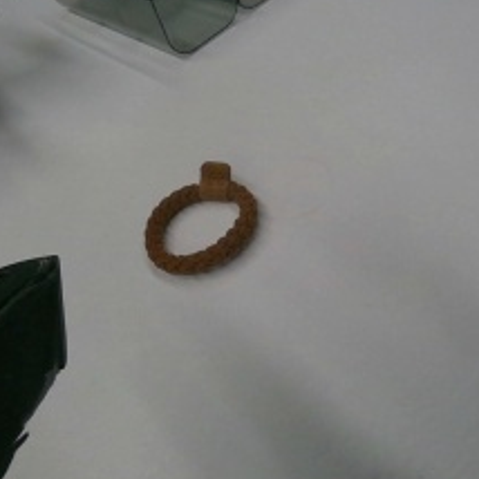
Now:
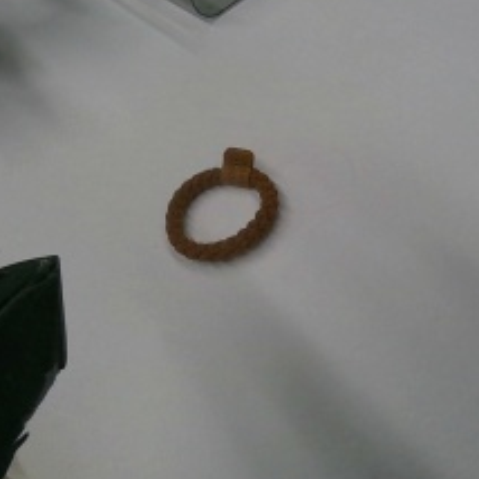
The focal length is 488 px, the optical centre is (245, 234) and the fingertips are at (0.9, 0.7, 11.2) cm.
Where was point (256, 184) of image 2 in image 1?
[234, 196]
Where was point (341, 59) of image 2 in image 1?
[313, 79]
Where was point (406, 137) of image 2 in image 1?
[383, 144]
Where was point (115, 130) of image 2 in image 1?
[93, 160]
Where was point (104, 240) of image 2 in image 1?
[82, 262]
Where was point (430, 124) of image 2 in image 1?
[407, 130]
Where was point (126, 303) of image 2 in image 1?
[104, 321]
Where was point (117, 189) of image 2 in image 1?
[95, 213]
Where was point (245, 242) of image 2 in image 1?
[224, 251]
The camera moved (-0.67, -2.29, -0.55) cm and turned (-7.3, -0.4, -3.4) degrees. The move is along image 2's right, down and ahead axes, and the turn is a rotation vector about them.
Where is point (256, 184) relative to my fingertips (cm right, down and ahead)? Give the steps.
In image 1: (234, 196)
Lens distortion: small
Corrected for the turn = (234, 196) rotated by (7.3, 0.4, 3.4) degrees = (241, 132)
Parallax in y = 132 - 184 = -52 px
Pixels from centre = 132 - 234 = -102 px
Depth = (focal length · move down - pixels from centre · move ahead) / parallax = (488 · (-2.29) - (-102) · (-0.55)) / (-52) = (-1117.52 - 56.1) / (-52) = -1173.62 / (-52) = 22.6 cm
Right of the camera = (x - centre x) · depth / focal length = (256 - 245) · 22.6 / 488 = 0.5 cm
Down from the camera = (y - centre y) · depth / focal length = (184 - 234) · 22.6 / 488 = -2.3 cm
From the fingertips = (right, down, depth) - fingertips = (0.5, -2.3, 22.6) - (0.9, 0.7, 11.2) = (-0.4, -3.0, 11.4) cm
Between the fingers? no
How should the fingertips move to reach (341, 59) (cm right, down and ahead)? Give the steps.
In image 1: (313, 79)
Lens distortion: small
Corrected for the turn = (313, 79) rotated by (7.3, 0.4, 3.4) degrees = (331, 12)
Parallax in y = 12 - 59 = -47 px
Pixels from centre = 12 - 234 = -222 px
Depth = (focal length · move down - pixels from centre · move ahead) / parallax = (488 · (-2.29) - (-222) · (-0.55)) / (-47) = (-1117.52 - 122.1) / (-47) = -1239.62 / (-47) = 26.4 cm
Right of the camera = (x - centre x) · depth / focal length = (341 - 245) · 26.4 / 488 = 5.2 cm
Down from the camera = (y - centre y) · depth / focal length = (59 - 234) · 26.4 / 488 = -9.5 cm
From the fingertips = (right, down, depth) - fingertips = (5.2, -9.5, 26.4) - (0.9, 0.7, 11.2) = (4.3, -10.2, 15.2) cm
Between the fingers? no
